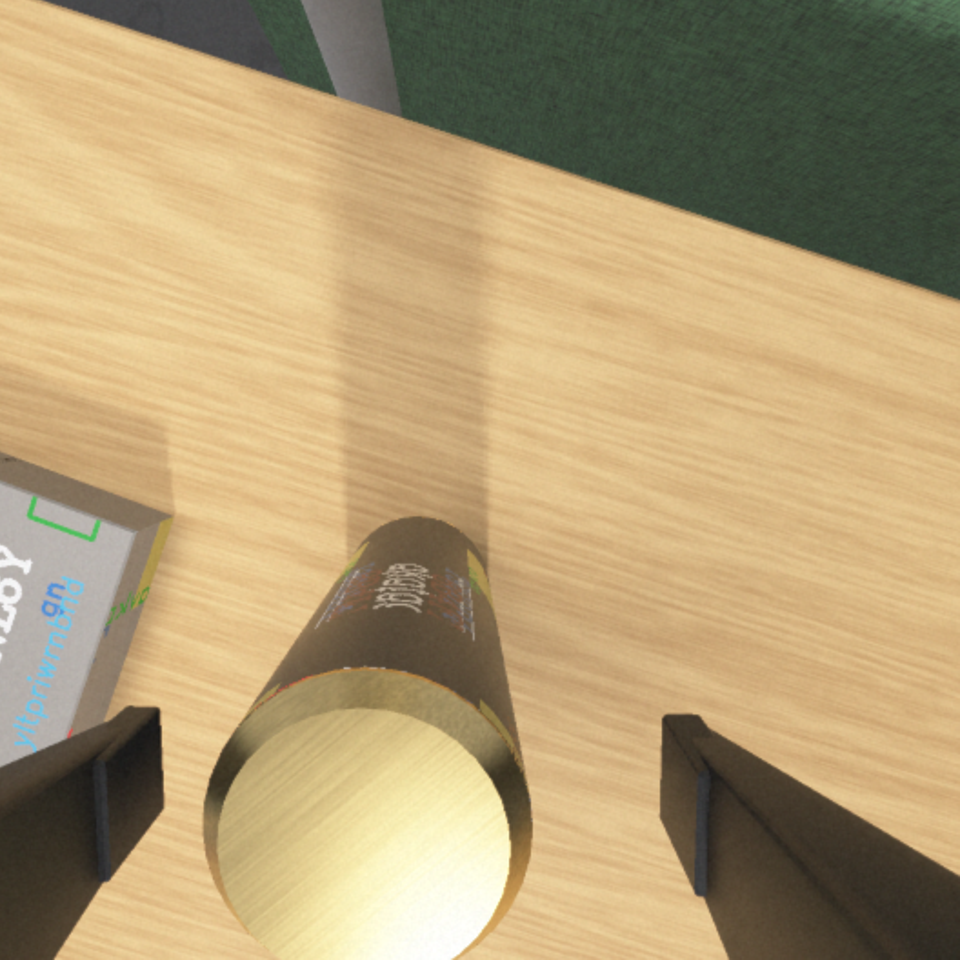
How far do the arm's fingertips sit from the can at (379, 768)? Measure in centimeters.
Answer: 1.0cm
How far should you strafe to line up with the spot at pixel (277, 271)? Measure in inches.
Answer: 2.4in to the left
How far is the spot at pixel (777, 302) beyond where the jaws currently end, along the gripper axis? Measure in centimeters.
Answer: 12.8cm
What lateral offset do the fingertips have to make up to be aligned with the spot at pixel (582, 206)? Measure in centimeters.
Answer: 5.1cm to the right
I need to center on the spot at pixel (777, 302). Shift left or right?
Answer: right
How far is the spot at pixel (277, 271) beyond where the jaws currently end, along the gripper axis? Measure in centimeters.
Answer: 12.4cm
